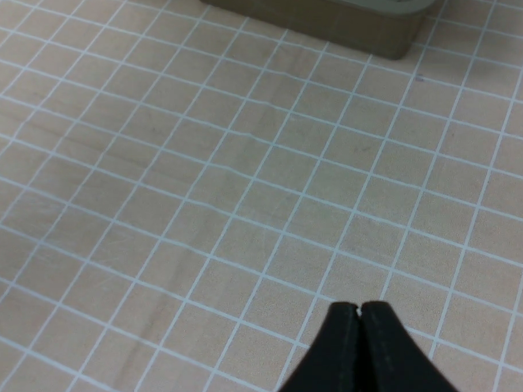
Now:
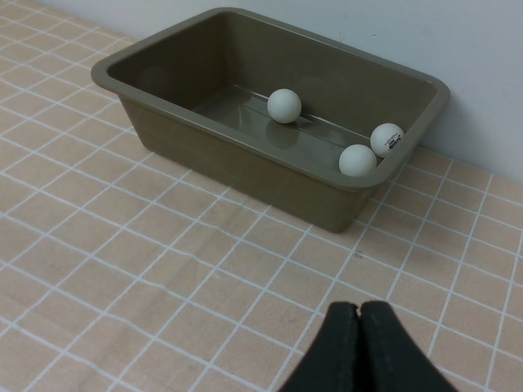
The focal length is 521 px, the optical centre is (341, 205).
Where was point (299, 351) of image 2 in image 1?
[376, 174]
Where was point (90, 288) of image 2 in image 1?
[190, 144]
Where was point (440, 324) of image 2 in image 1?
[502, 133]
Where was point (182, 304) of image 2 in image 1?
[269, 147]
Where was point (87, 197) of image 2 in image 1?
[164, 62]
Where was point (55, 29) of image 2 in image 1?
out of view
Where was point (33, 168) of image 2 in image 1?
[110, 43]
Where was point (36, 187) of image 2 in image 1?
[118, 61]
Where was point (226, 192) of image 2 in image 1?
[284, 35]
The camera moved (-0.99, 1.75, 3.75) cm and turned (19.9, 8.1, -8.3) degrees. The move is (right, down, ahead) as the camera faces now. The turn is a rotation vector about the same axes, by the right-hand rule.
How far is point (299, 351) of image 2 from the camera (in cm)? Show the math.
In image 1: (376, 174)
Lens distortion: small
Without the rotation = (376, 174) rotated by (-19.9, -8.1, 8.3) degrees = (292, 359)
Parallax in y = 359 - 351 = 8 px, too small to triangulate
Depth ≈ 40.3 cm
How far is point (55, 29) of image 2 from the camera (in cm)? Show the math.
In image 1: out of view, so can't triangulate
Depth ≈ 74.5 cm
